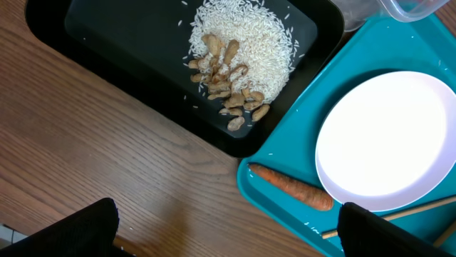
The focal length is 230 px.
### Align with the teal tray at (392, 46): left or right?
right

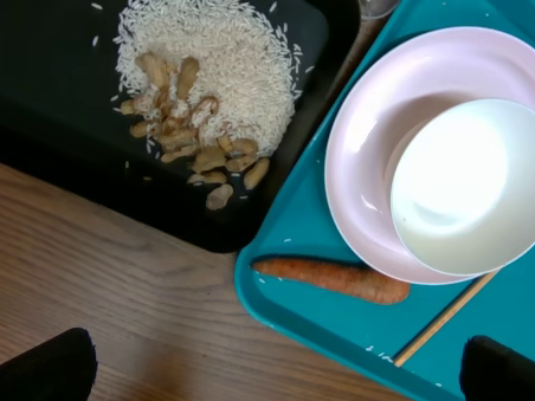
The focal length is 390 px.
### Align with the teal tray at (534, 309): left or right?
right

